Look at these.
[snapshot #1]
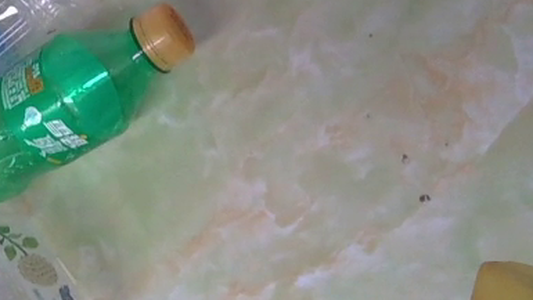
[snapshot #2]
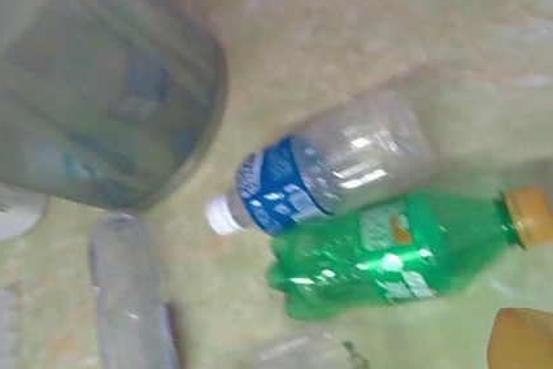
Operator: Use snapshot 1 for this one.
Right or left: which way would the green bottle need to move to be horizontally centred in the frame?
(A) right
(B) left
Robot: A
